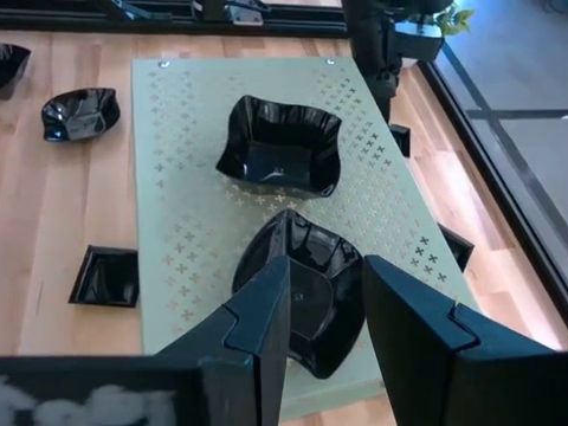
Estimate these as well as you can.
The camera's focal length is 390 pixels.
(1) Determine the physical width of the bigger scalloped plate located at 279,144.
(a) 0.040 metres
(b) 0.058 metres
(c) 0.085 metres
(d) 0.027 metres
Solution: c
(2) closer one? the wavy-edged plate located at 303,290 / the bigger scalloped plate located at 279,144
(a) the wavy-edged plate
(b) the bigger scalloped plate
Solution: a
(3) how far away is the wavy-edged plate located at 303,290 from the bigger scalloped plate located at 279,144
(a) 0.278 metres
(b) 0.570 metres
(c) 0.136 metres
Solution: c
